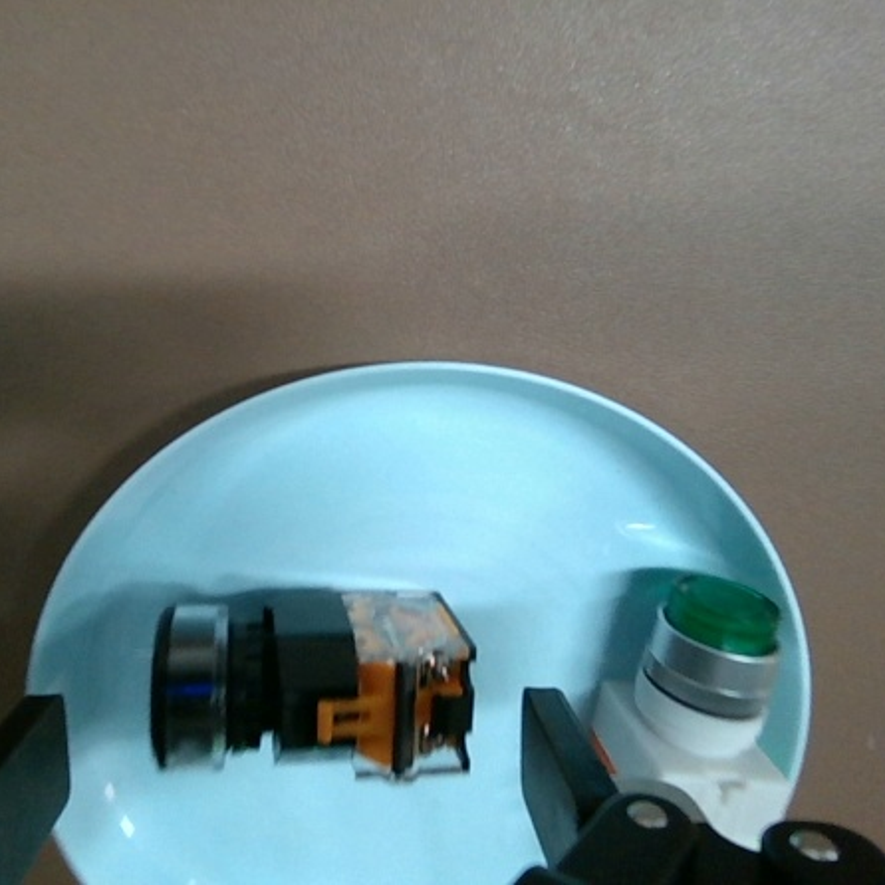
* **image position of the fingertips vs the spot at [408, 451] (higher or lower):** lower
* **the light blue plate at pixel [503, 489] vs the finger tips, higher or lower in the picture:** higher
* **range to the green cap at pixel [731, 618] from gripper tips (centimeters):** 9.6
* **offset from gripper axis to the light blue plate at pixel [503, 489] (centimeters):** right: 4.7 and up: 4.4
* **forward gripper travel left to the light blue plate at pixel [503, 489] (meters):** 0.021
